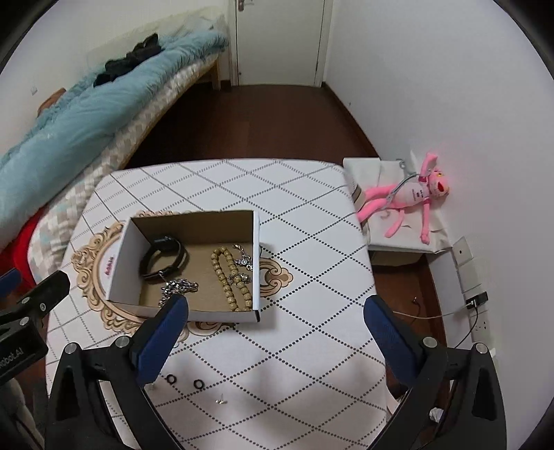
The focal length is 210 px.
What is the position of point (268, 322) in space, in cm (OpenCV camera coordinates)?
(-0.8, 10.8, 24.9)

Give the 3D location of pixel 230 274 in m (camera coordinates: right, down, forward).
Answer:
(-0.060, 0.052, 0.275)

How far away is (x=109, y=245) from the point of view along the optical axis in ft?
0.958

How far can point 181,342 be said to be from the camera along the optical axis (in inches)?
8.91

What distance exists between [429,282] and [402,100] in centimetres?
81.4

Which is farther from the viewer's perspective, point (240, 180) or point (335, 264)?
point (240, 180)

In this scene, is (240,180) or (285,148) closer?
(240,180)

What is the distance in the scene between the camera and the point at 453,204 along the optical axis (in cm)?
54.0

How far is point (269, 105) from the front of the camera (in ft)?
4.925

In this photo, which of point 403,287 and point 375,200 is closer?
point 375,200

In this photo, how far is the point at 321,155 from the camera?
1.152 metres

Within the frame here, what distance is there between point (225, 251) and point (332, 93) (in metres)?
1.961

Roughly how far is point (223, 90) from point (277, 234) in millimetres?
2041

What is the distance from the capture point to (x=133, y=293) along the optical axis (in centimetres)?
23.5

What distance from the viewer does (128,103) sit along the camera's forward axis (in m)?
0.451

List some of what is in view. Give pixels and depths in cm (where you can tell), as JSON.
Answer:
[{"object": "silver chain", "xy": [178, 287]}, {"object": "table", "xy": [312, 222], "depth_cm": 33.1}, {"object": "pink plush toy", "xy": [412, 197], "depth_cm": 62.9}, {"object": "black band", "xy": [163, 256]}, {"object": "open cardboard box", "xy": [119, 260], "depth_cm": 21.2}]

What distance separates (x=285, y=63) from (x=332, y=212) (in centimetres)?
206.6

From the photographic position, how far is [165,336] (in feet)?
0.250
